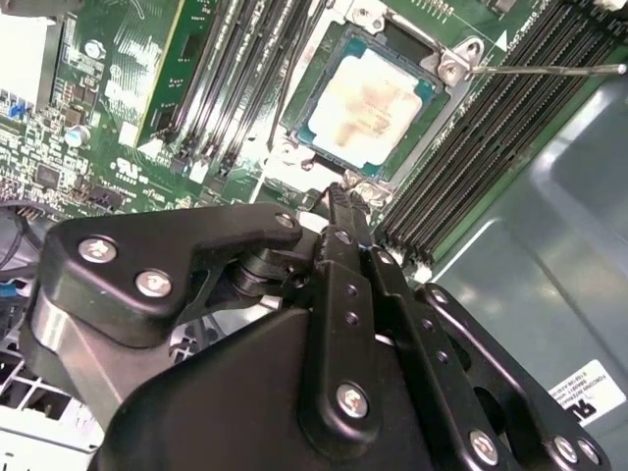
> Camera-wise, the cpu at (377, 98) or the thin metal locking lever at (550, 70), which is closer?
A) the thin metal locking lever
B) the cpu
A
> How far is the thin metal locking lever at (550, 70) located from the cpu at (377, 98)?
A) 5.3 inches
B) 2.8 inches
B
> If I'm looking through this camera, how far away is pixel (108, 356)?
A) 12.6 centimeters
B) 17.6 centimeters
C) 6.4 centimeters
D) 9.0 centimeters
C
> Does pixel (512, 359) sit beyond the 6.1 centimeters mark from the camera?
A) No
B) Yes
B
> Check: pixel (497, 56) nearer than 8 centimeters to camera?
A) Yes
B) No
B
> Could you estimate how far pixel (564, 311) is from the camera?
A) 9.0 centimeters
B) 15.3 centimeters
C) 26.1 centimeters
B
